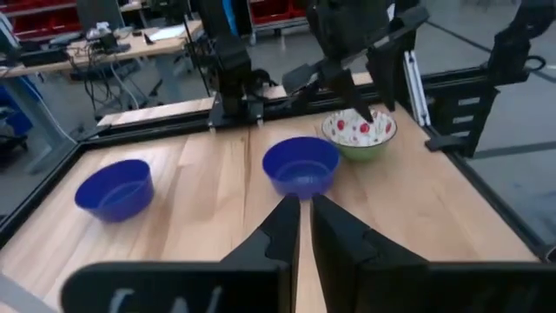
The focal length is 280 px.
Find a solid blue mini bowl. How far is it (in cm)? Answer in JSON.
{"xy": [120, 186], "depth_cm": 51.1}
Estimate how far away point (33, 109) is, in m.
2.45
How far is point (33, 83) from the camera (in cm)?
254.6
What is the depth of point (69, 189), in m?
0.54
